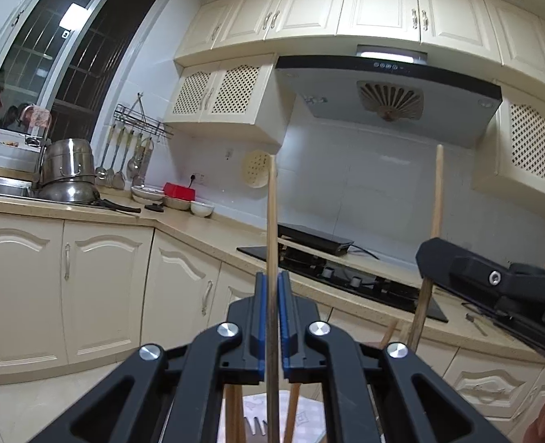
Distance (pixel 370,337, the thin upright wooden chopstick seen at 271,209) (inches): 25
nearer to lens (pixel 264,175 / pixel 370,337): pixel 370,337
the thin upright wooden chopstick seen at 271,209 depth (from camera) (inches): 6
